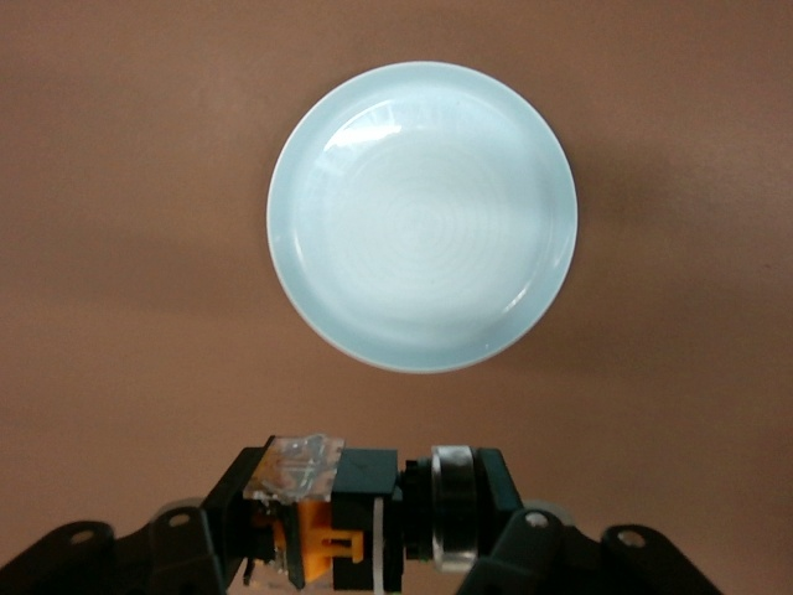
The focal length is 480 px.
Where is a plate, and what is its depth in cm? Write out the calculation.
Pixel: (423, 216)
Edge pixels: (267, 216), (576, 216)
Span in the image = 576 - 267 = 309 px
Physical span ≈ 18.4 cm
Distance from the camera = focal length * physical span / span in the image = 480 * 18.4 / 309 = 28.6 cm
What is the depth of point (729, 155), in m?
0.277
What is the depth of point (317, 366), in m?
0.338
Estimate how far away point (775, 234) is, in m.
0.289
